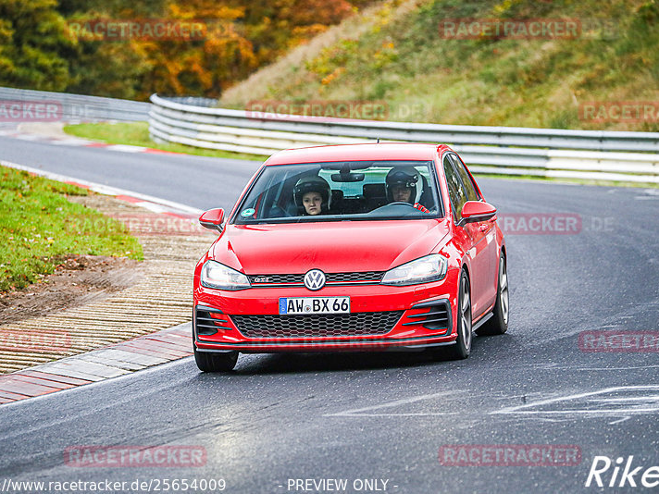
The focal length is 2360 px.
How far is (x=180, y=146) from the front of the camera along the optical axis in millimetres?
62764

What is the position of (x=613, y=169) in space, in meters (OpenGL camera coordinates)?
(5.80, 1.58, -48.26)

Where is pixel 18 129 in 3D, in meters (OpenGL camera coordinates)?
(-9.40, 3.54, -71.47)

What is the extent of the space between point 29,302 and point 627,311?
584cm

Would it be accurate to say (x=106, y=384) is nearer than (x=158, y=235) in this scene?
Yes

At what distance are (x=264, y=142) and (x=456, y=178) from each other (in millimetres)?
38282

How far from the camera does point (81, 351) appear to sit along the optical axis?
756 inches

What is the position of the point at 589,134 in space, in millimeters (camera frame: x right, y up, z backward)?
(5323, 2306, -48388)

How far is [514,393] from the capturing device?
49.3ft

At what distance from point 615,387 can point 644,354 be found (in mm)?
2265

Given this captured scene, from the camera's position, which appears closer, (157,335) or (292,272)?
(292,272)

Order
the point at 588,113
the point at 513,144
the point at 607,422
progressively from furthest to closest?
the point at 588,113
the point at 513,144
the point at 607,422

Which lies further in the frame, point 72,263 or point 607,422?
point 72,263

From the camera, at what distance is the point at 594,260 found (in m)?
28.9

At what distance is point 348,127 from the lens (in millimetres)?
55530

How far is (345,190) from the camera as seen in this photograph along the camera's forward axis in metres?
19.2

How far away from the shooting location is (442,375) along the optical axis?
16325 millimetres

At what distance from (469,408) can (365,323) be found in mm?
2247

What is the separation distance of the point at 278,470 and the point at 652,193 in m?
32.6

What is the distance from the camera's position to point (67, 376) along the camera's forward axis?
17.6m

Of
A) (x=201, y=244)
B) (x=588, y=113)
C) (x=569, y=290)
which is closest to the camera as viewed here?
(x=569, y=290)

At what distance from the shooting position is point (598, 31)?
2843 inches

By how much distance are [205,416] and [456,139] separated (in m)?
38.2
